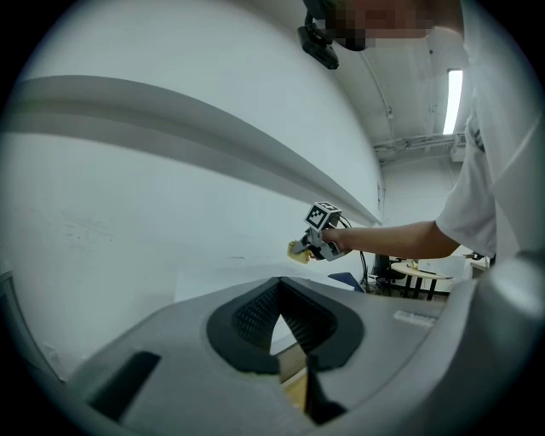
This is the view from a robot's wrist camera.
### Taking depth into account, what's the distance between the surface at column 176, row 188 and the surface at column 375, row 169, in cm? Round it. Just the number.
246

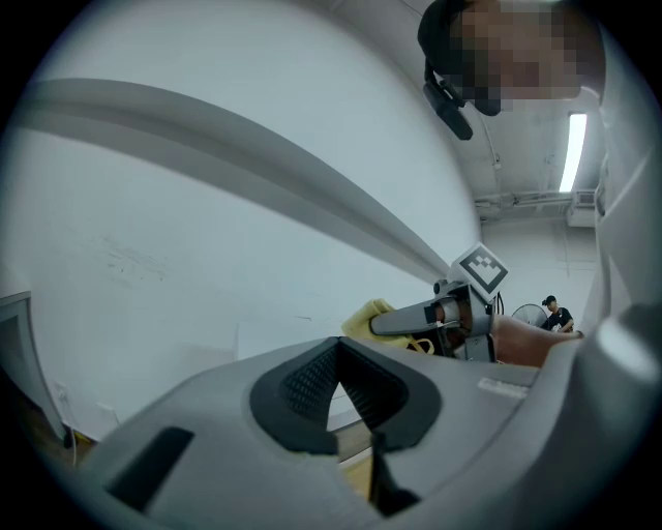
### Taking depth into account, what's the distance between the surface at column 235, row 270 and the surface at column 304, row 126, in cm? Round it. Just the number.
50

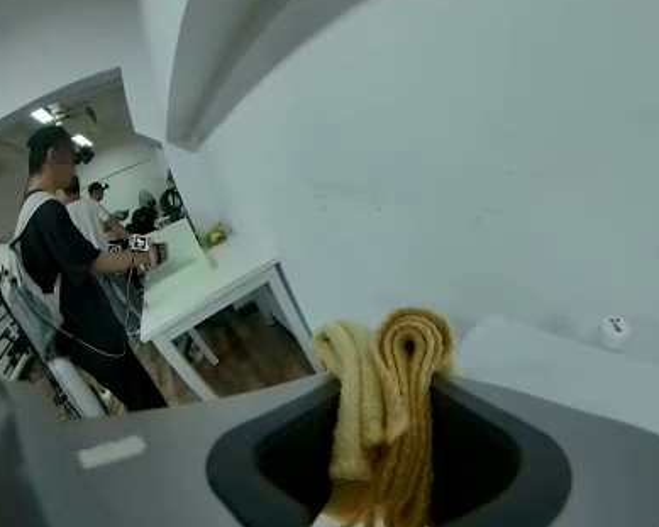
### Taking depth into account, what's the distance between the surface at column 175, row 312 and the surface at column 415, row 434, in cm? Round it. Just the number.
108

